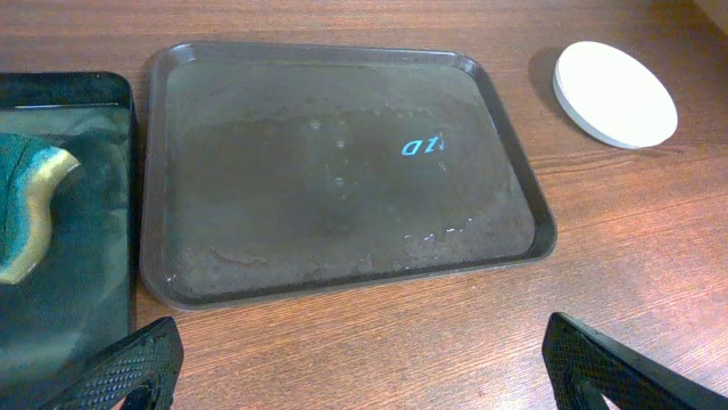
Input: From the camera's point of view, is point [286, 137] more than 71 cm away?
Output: no
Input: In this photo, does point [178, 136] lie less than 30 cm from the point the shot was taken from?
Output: no
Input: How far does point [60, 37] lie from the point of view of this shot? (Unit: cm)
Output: 39 cm
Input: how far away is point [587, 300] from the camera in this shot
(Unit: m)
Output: 0.39 m
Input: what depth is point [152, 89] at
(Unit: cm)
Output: 38 cm
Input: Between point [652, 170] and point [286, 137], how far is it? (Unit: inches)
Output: 20 in
